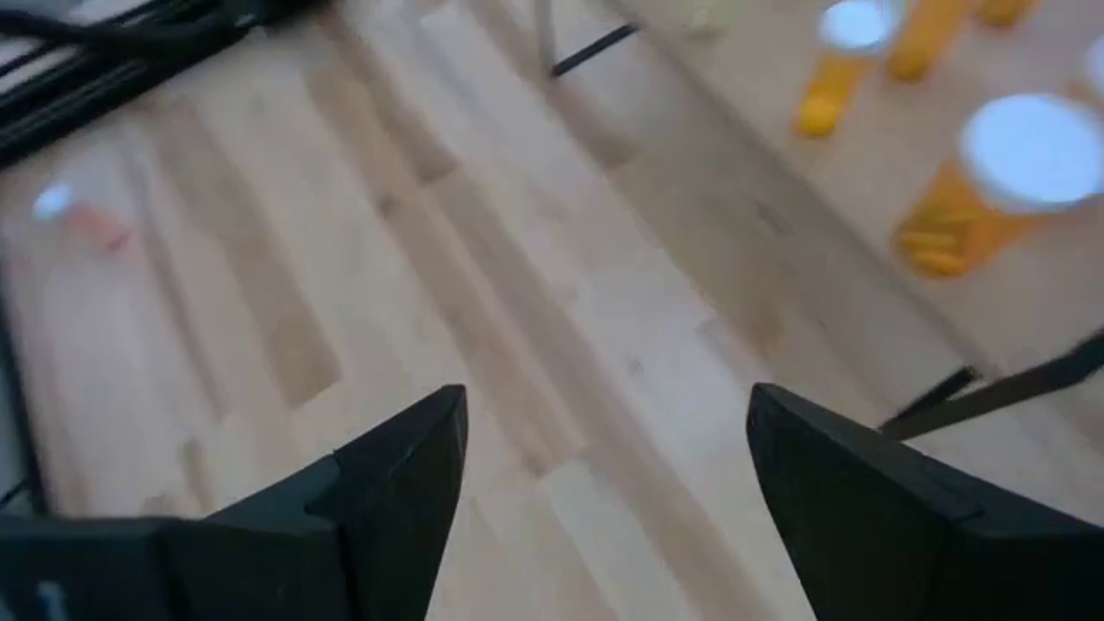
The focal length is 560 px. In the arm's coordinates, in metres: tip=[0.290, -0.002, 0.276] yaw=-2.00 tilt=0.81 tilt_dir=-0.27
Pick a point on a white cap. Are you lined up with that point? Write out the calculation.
White cap: at (1028, 138)
Where the gripper would land if lowered vertically: (644, 521)
Gap right in the image ≈ 0.145 m
Gap up in the image ≈ 0.108 m
Image right, in the arm's axes = (cos(yaw), sin(yaw)) = (cos(-2.00), sin(-2.00)) = (-0.416, -0.909)
Image up, in the arm's axes = (-sin(yaw), cos(yaw)) = (0.909, -0.416)
Move = gap right * image right + gap up * image up = 0.145 * (-0.416, -0.909) + 0.108 * (0.909, -0.416) = (0.038, -0.177) m
Goal = tip + move = (0.290, -0.002) + (0.038, -0.177) = (0.328, -0.179) m
Distance to move = sqrt(0.038^2 + (-0.177)^2) = 0.181 m
Lined up (within 0.02 m)? 0.181 >= 0.02, so no
